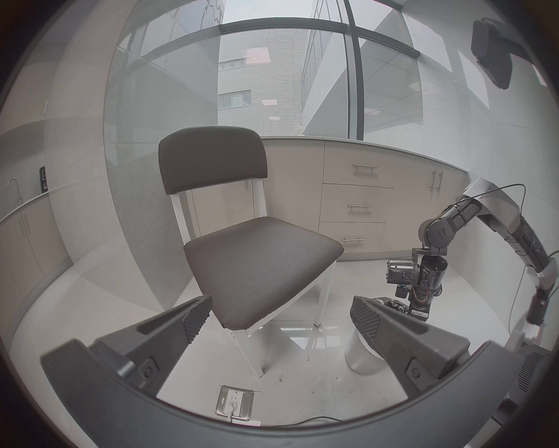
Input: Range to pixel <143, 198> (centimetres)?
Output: Somewhere near 49.7 centimetres.
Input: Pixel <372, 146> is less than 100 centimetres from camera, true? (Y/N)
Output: Y
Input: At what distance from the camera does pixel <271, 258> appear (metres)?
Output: It's about 0.355 metres away.
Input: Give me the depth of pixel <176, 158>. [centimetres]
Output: 36.6 centimetres.
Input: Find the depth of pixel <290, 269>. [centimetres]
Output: Roughly 31.8 centimetres.
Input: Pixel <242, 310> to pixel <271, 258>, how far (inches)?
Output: I'd say 5.9 inches.
